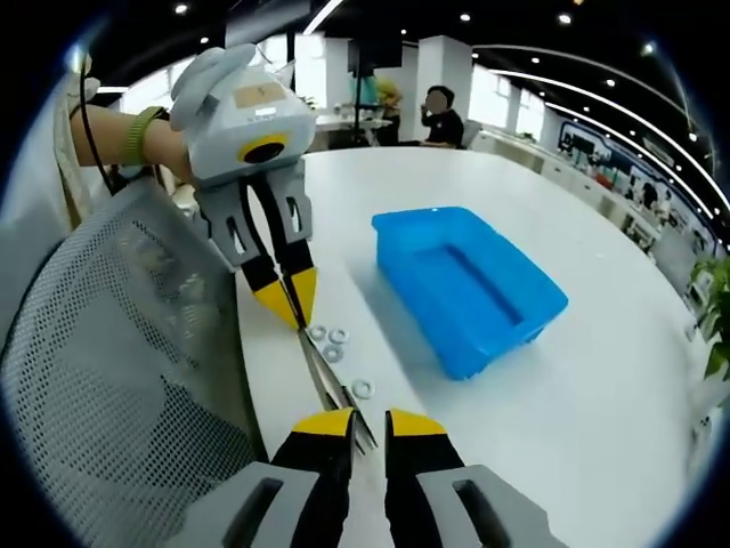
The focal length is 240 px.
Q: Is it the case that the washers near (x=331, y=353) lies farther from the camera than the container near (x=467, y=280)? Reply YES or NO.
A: NO
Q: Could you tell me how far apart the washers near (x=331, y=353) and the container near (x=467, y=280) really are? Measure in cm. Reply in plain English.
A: I get 15.9 centimeters.
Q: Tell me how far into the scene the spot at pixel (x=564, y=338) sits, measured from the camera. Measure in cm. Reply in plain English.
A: Roughly 19.1 centimeters from the viewpoint.
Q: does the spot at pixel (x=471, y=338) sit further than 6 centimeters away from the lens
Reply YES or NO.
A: YES
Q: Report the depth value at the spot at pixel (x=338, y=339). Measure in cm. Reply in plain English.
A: I'd say 18.9 centimeters.
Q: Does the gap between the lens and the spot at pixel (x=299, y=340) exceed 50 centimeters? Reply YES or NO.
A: NO
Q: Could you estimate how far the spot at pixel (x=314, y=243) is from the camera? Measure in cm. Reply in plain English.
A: Depth: 28.6 centimeters.
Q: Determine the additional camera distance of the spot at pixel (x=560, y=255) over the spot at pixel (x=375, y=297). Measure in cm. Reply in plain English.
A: 8.3 centimeters, approximately.
